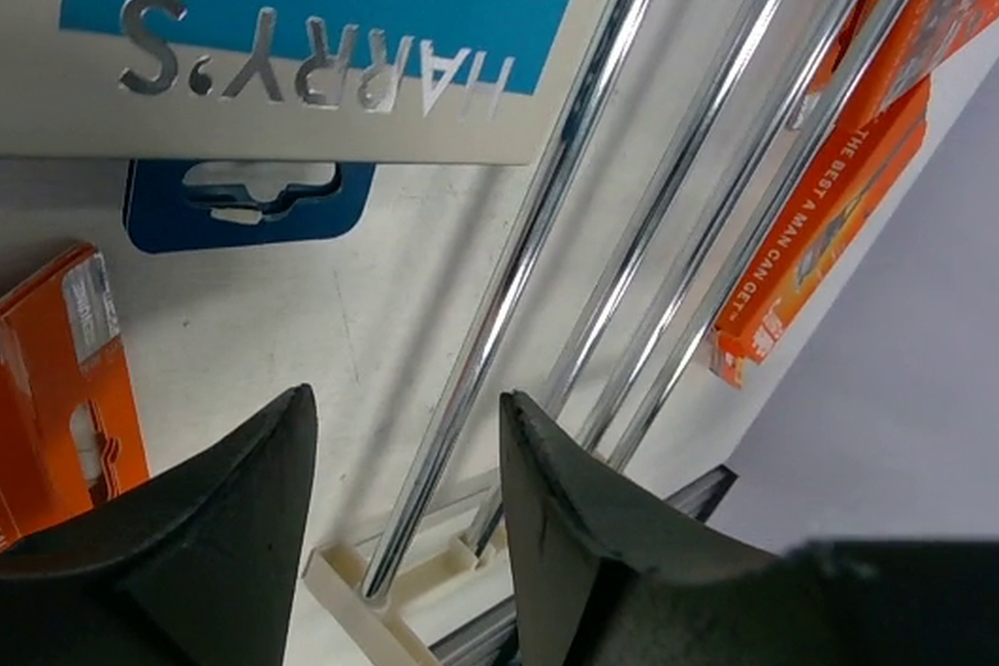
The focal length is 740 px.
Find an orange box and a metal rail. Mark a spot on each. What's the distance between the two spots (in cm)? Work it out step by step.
Orange box: at (860, 165), depth ≈ 40.0 cm
Metal rail: at (609, 51), depth ≈ 17.9 cm
Gap across the image ≈ 19.0 cm
Depth gap = 40.0 - 17.9 = 22.1 cm
Distance = √(gap across the image² + depth gap²) = √(19.0² + 22.1²) = 29.1 cm
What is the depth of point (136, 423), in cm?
16.4
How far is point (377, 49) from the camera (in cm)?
11.8
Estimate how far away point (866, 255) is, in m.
0.736
